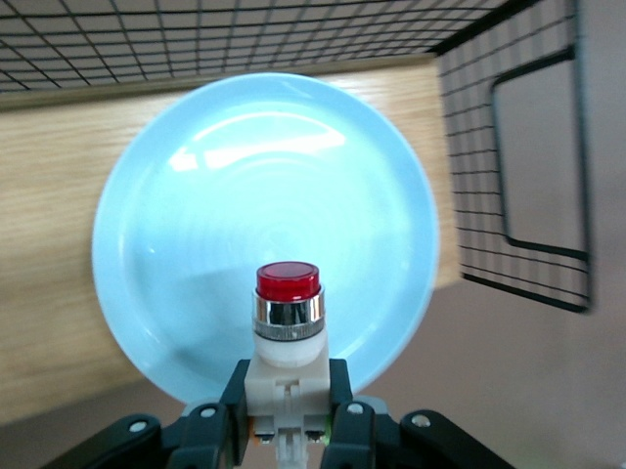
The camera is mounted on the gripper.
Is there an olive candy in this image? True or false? false
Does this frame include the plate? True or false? true
